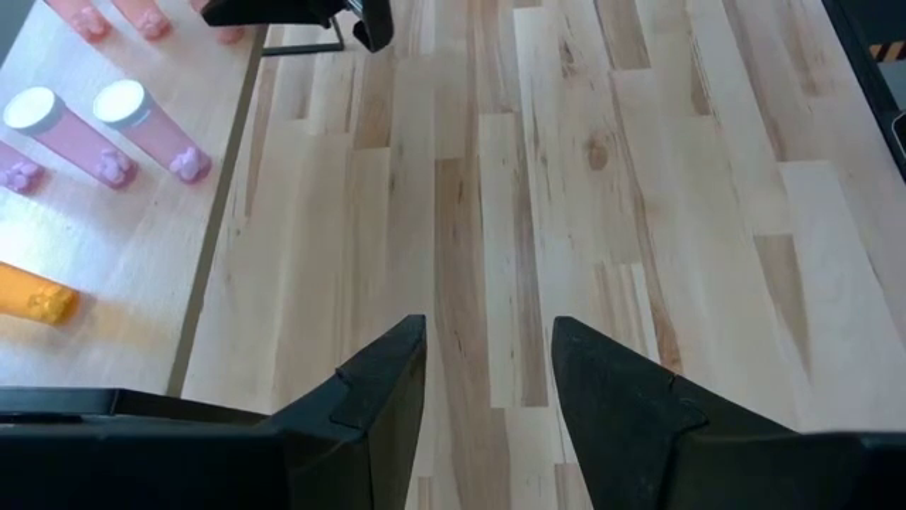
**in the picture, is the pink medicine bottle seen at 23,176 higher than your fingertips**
Yes.

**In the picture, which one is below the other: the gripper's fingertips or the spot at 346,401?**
In the picture, the spot at 346,401 is below the gripper's fingertips.

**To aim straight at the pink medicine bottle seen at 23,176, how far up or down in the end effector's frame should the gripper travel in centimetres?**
Approximately 0.8 cm up.

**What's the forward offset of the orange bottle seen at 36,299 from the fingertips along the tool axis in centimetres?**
Approximately 13.5 cm.

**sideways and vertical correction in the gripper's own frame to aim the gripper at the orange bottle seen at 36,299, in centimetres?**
It's 24.7 cm to the left and 5.4 cm down.

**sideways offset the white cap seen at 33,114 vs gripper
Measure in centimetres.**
Approximately 22.3 cm to the left.

